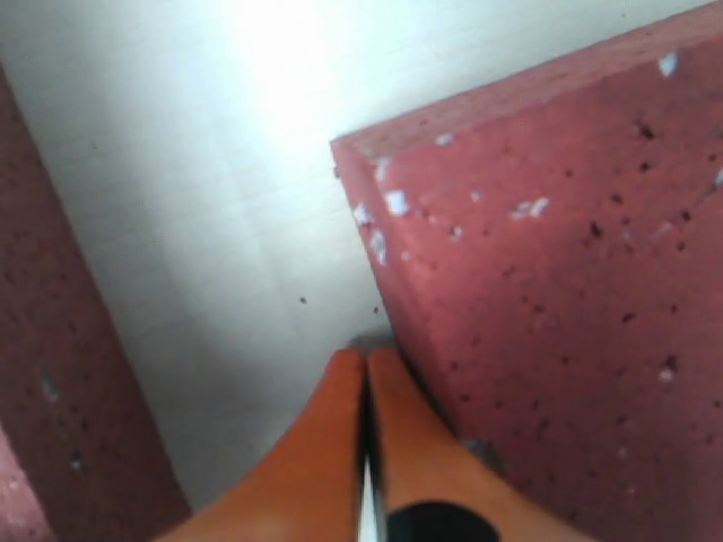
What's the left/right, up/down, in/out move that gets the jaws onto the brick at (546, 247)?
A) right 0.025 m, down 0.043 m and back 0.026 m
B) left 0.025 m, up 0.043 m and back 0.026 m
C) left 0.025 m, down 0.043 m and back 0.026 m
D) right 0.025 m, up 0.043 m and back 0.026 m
D

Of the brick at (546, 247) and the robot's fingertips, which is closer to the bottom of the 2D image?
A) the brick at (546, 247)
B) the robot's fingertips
B

